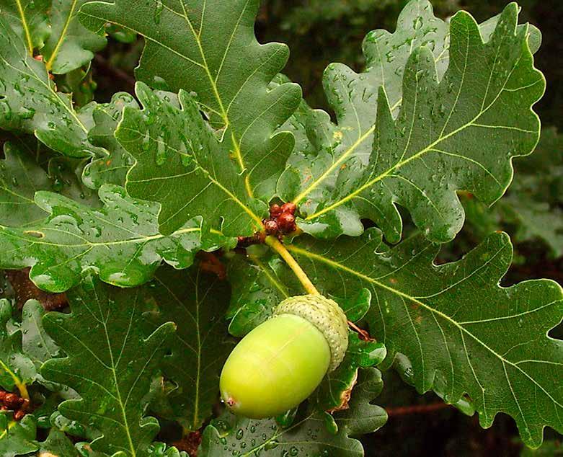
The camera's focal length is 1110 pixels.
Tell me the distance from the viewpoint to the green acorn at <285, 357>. 214 mm.
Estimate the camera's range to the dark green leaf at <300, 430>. 245 mm.
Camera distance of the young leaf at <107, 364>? 235 mm.
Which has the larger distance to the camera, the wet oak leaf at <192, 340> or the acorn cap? The wet oak leaf.
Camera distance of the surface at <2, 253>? 219 mm.
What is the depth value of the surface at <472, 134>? 225 mm.
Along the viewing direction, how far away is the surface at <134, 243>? 231 mm.
